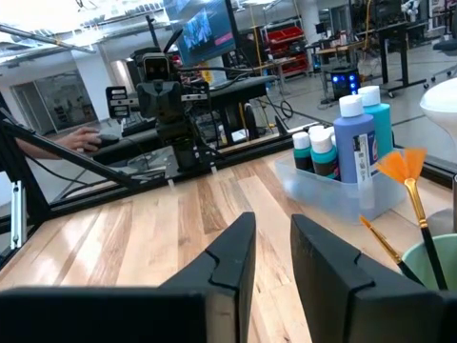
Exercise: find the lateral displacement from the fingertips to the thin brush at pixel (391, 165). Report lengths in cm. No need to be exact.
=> 8 cm to the right.
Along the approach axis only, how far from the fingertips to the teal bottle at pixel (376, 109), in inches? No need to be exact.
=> Approx. 12 in.
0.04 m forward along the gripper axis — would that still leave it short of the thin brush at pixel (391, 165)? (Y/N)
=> Y.
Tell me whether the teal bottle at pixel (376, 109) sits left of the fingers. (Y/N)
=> N.
